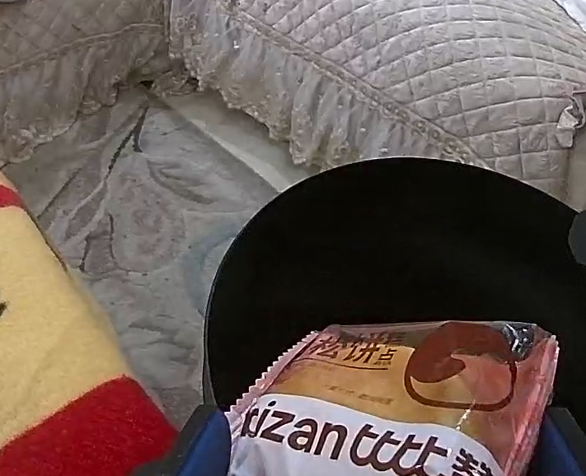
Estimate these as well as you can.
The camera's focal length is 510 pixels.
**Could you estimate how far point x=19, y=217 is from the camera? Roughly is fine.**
17 cm

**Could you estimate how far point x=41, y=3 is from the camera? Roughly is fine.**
78 cm

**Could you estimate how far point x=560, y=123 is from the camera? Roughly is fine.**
53 cm

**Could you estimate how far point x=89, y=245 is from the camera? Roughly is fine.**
81 cm

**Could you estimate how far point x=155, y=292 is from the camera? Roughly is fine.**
76 cm

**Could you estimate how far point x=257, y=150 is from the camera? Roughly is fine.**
98 cm

